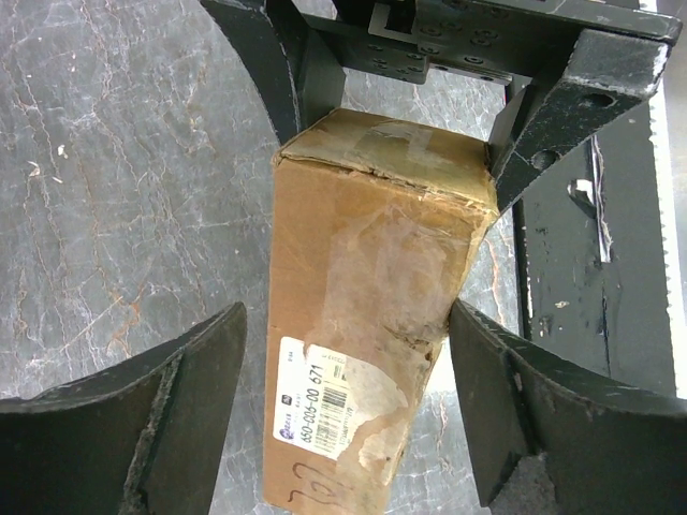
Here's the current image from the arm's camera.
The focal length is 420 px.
**Question:** From the camera, how far is the surface at column 345, row 314? Answer in a sentence.
**Answer:** I'd estimate 16.0 cm.

**Question:** From the camera, how far is the surface at column 499, row 102? Answer in a sentence.
**Answer:** I'd estimate 34.0 cm.

**Question:** From the camera, how far is the surface at column 144, row 78? Answer in a sentence.
**Answer:** I'd estimate 32.6 cm.

